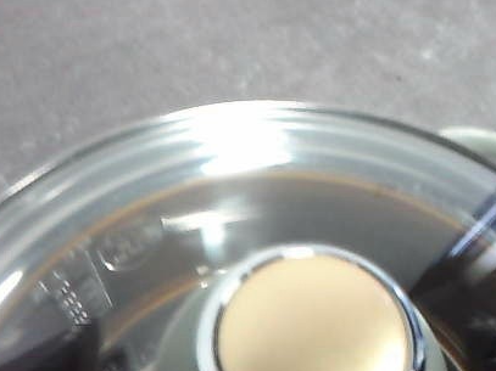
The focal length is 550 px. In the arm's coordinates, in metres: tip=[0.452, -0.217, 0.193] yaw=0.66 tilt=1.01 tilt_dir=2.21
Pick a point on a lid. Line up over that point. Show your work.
Lid: pixel (70, 279)
Spot straight below the gripper: (285, 333)
Gap right in the image ≈ -0.073 m
Gap up in the image ≈ 0.041 m
Image right, in the arm's axes = (cos(yaw), sin(yaw)) = (cos(0.66), sin(0.66)) = (0.790, 0.613)
Image up, in the arm's axes = (-sin(yaw), cos(yaw)) = (-0.613, 0.790)
Move = gap right × image right + gap up × image up = -0.073 × (0.790, 0.613) + 0.041 × (-0.613, 0.790) = (-0.083, -0.012) m
Goal = tip + move = (0.452, -0.217) + (-0.083, -0.012) = (0.369, -0.229) m
Length of the move = √((-0.083)² + (-0.012)²) = 0.084 m
Lined up to begin with (within 0.02 m)? 0.084 ≥ 0.02, so no
